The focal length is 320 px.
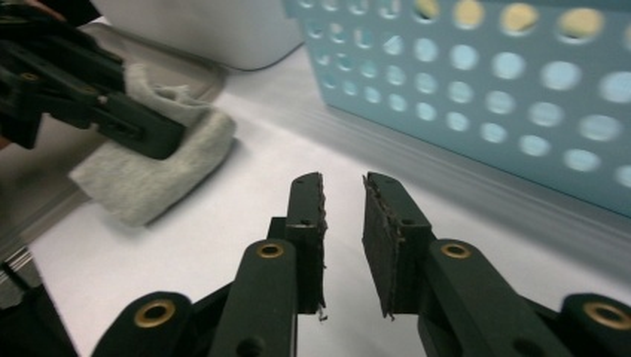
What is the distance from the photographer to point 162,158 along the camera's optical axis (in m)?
0.17

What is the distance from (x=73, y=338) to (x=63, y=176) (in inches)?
4.83

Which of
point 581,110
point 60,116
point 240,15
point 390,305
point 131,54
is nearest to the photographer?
point 390,305

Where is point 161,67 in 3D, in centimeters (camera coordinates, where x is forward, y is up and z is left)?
(29.2, 10.0, 13.9)

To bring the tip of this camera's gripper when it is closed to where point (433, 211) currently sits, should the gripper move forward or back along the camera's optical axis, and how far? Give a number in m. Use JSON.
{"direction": "forward", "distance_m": 0.026}

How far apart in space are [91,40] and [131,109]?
0.08 m

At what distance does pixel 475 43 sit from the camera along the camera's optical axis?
0.11 metres

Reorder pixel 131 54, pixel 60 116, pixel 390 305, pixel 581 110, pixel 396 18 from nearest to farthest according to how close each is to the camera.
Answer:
1. pixel 390 305
2. pixel 581 110
3. pixel 396 18
4. pixel 60 116
5. pixel 131 54

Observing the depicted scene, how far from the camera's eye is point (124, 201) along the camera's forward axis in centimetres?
16.7

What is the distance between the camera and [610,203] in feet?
0.38

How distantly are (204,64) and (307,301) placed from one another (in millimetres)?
246

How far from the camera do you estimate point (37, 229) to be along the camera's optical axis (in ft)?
0.62

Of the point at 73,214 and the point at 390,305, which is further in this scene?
the point at 73,214

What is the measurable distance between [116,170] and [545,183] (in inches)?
7.95

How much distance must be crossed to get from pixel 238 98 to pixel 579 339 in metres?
0.22

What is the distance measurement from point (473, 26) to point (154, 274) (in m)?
0.17

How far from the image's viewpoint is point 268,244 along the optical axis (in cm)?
6.8

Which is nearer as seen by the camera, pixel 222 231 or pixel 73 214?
pixel 222 231

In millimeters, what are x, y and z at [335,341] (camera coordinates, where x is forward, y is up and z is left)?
(115, -58, -7)

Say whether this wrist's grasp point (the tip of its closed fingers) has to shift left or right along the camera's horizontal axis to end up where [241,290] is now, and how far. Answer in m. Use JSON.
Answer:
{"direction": "left", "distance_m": 0.021}

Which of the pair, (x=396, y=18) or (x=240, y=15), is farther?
(x=240, y=15)

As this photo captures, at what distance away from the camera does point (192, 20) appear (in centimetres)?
24.0

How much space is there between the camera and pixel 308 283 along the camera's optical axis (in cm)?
7.4

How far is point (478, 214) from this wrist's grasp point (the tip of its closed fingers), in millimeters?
63

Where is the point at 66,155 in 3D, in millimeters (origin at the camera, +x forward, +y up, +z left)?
(234, 17, 181)

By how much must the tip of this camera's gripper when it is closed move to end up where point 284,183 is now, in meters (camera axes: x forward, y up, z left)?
(0.057, 0.004, 0.024)

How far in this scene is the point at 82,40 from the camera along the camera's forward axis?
200 mm
